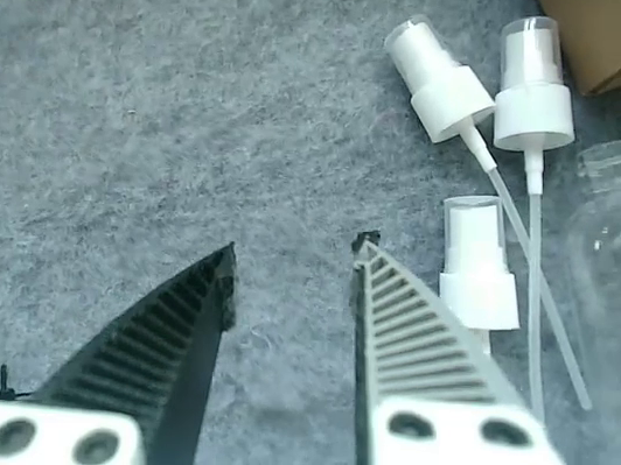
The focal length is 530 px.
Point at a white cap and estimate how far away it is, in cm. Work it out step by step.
Position in the image: (451, 100)
Edges: (402, 23), (465, 126)
Span in the image = √((465 − 402)² + (126 − 23)²) = 121 px
True span ≈ 4.2 cm
Distance = focal length × true span ÷ span in the image = 530 × 4.2 ÷ 121 = 18.4 cm
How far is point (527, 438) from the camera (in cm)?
7.2
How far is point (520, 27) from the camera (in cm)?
18.0
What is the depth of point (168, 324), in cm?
10.6
